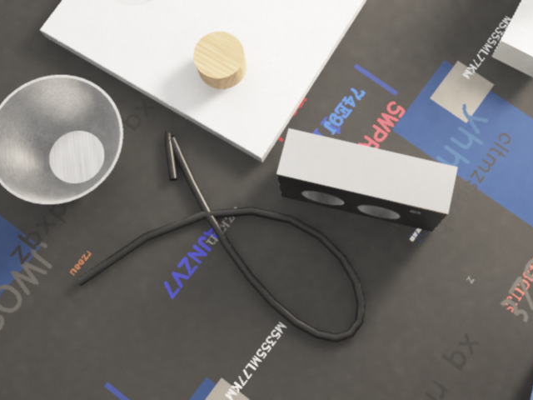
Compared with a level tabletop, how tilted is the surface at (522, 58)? About 90 deg
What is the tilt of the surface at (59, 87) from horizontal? About 65 deg
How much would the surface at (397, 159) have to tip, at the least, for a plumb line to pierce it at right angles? About 0 deg
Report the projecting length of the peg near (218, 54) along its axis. About 0.02 metres
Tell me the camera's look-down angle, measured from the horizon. About 76 deg
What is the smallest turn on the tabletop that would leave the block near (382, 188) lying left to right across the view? About 15 deg
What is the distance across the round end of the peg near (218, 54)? About 0.03 metres
